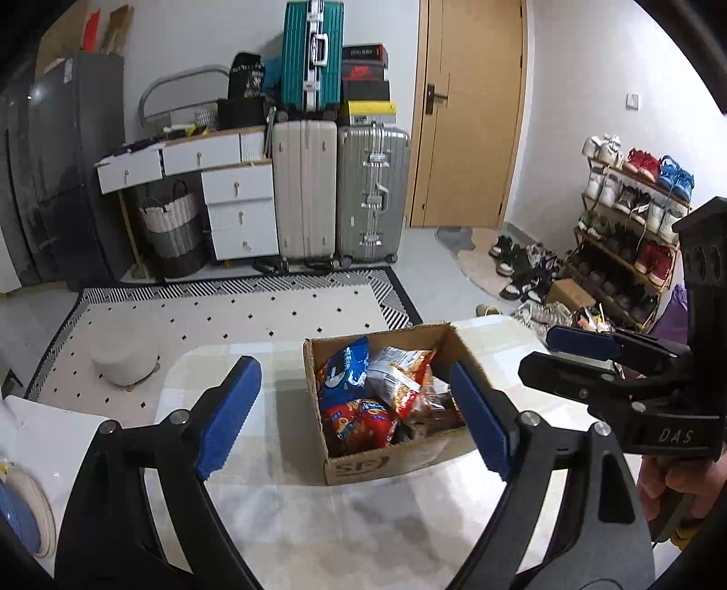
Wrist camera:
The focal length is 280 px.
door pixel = (x=468, y=114)
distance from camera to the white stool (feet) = 3.2
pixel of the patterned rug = (x=273, y=313)
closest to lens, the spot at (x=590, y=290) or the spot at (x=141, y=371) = spot at (x=141, y=371)
